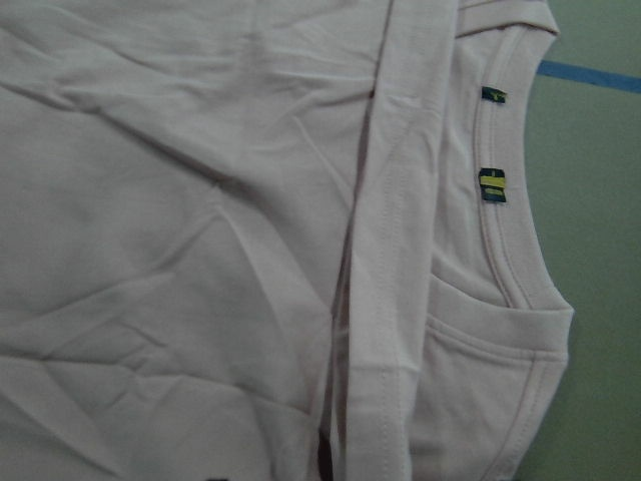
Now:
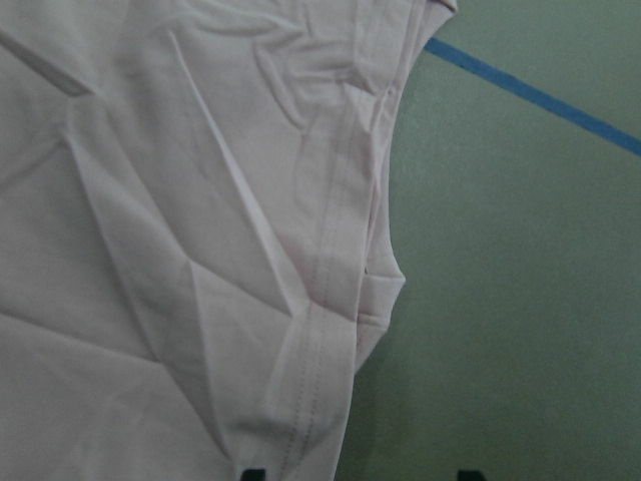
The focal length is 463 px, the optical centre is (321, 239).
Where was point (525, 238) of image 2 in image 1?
out of view
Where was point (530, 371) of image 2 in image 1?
out of view
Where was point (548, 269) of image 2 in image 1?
out of view
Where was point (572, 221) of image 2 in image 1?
out of view
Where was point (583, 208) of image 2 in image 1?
out of view
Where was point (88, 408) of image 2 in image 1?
out of view
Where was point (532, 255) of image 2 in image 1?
out of view
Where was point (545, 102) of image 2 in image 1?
out of view
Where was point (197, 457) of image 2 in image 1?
out of view
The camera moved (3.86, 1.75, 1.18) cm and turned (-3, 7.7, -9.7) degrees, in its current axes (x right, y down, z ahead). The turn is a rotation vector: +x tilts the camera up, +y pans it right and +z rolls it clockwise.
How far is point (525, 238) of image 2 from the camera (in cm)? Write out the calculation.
Match in image 1: out of view, so can't triangulate
Depth by eye ≈ 22.7 cm
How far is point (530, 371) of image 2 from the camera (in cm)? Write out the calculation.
Match in image 1: out of view, so can't triangulate
Depth by eye ≈ 21.0 cm
